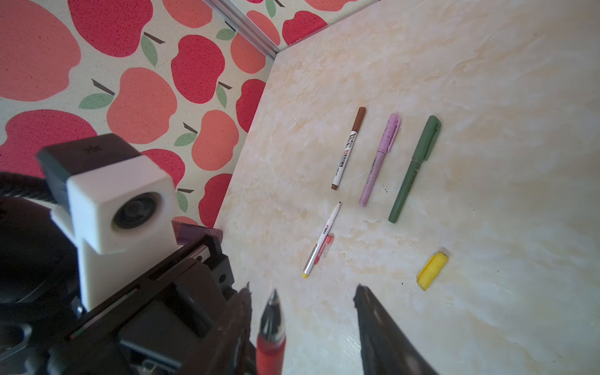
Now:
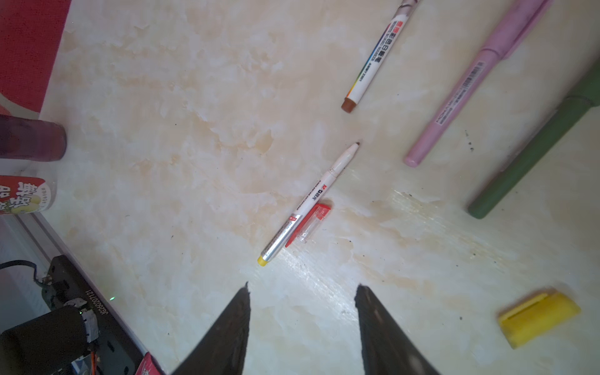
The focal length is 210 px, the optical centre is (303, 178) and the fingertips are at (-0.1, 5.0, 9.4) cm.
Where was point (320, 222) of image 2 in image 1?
[329, 246]
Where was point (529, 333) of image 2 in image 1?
[427, 279]
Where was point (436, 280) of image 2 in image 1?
[386, 264]
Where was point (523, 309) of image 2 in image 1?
[425, 267]
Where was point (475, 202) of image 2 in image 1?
[390, 215]
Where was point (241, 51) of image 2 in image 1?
[293, 176]
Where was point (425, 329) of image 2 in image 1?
[387, 296]
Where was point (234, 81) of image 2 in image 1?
[291, 189]
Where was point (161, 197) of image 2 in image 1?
[260, 255]
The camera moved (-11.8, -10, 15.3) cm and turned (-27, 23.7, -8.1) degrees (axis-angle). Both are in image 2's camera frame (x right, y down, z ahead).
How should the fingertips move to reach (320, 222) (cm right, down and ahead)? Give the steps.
In image 1: (329, 246)
Lens distortion: small
Corrected for the turn = (329, 246) rotated by (27, -23.7, 8.1) degrees = (237, 141)
Shift in x = 237 − 320 = -83 px
Pixels from centre = 237 − 303 = -66 px
Depth = (focal length × move right − pixels from centre × move ahead) / shift = (210 × (-11.8) − (-66) × 15.3) / (-83) = (-2478 − (-1009.8)) / (-83) = -1468.2 / (-83) = 17.7 cm
Right of the camera ≈ 1.5 cm
Down from the camera ≈ 3.5 cm
Offset = (right, down, depth) − fingertips = (1.5, 3.5, 17.7) − (-0.1, 5.0, 9.4) = (1.6, -1.5, 8.3) cm
Between the fingers? no
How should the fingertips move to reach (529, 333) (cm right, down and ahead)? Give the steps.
In image 1: (427, 279)
Lens distortion: small
Corrected for the turn = (427, 279) rotated by (27, -23.7, 8.1) degrees = (315, 175)
Shift in x = 315 − 529 = -214 px
Pixels from centre = 315 − 303 = 12 px
Depth = (focal length × move right − pixels from centre × move ahead) / shift = (210 × (-11.8) − 12 × 15.3) / (-214) = (-2478 − 183.6) / (-214) = -2661.6 / (-214) = 12.4 cm
Right of the camera ≈ 13.3 cm
Down from the camera ≈ 8.6 cm
Offset = (right, down, depth) − fingertips = (13.3, 8.6, 12.4) − (-0.1, 5.0, 9.4) = (13.4, 3.6, 3.0) cm
Between the fingers? no
